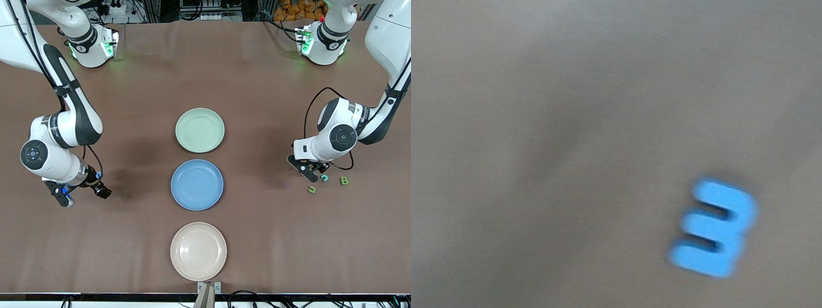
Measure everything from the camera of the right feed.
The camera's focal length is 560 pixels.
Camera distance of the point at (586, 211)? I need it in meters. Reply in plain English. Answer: The camera is separated from the point at (586, 211) by 0.23 meters.
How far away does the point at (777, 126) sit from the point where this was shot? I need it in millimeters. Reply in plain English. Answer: The distance between the lens and the point at (777, 126) is 233 millimeters.
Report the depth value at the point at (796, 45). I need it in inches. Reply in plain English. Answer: From the lens, the point at (796, 45) is about 9 inches away.
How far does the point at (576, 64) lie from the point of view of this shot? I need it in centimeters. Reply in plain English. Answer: The point at (576, 64) appears at a camera distance of 22 centimeters.
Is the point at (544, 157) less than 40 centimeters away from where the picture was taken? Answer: Yes
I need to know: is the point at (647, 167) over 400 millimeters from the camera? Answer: No
